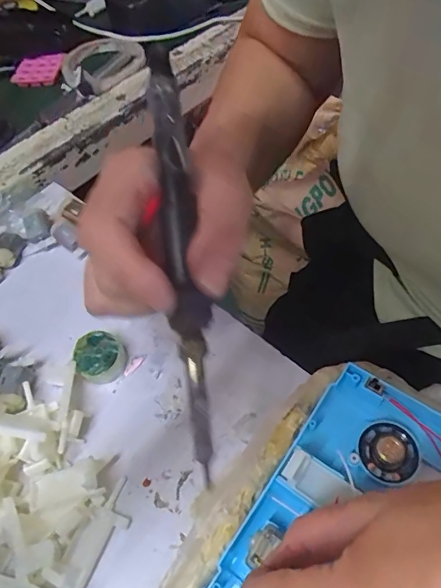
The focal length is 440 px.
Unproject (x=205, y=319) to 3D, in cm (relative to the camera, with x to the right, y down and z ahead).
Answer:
(-0.6, 1.1, 18.7)

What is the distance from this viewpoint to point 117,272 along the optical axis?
0.170 metres

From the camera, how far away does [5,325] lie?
32.2 cm

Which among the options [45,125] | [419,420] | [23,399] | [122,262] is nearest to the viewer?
[122,262]

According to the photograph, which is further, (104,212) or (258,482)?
(258,482)

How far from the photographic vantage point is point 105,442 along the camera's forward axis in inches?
10.62

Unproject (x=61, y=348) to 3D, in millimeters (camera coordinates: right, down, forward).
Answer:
(-113, 39, 309)

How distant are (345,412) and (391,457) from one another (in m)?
0.030

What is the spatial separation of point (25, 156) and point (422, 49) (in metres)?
0.346

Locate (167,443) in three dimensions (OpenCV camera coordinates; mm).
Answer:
(-33, 92, 267)

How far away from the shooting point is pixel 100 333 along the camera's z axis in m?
0.296

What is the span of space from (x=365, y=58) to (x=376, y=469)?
214 millimetres

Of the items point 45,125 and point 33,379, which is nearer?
point 33,379

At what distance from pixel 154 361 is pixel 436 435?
0.174m

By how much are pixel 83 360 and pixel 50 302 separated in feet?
0.237

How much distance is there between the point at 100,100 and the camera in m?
0.453

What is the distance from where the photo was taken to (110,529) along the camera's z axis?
0.240 metres

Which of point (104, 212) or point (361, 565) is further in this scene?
point (104, 212)

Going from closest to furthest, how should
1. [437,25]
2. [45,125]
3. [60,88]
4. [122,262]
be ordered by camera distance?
[122,262] → [437,25] → [45,125] → [60,88]

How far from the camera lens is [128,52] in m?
0.496

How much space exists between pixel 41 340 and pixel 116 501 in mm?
127

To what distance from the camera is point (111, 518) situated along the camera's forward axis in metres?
0.243

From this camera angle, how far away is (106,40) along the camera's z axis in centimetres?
52.4
